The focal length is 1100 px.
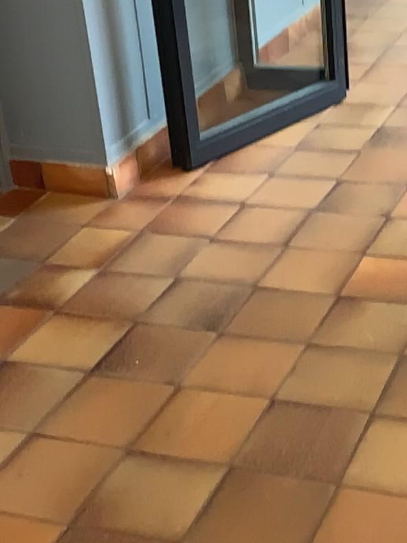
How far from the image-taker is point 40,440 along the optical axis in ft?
8.48

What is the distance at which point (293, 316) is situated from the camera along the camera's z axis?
297 centimetres

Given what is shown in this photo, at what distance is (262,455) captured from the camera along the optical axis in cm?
243

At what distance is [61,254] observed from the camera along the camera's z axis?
3.44m

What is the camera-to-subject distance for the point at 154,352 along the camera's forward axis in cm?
288

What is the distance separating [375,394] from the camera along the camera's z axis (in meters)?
2.60

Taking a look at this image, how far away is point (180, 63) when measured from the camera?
381cm

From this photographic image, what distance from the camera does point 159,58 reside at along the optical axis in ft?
12.2

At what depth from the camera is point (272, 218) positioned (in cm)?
353
